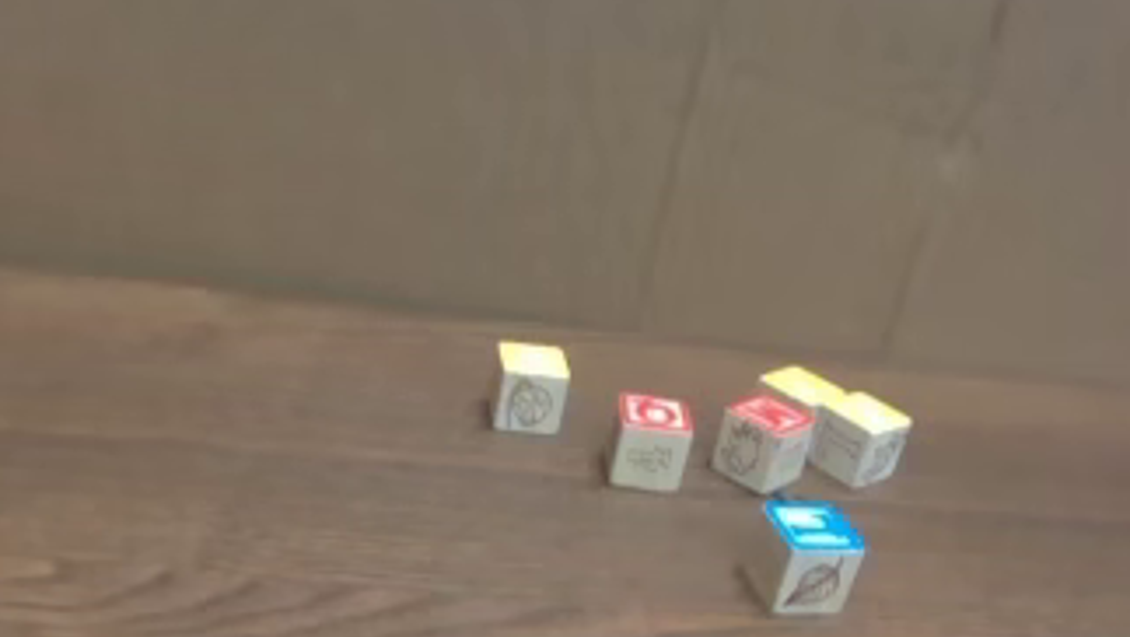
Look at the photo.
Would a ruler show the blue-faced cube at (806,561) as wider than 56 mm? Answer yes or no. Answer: No
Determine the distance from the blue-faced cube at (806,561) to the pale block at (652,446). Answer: 89 mm
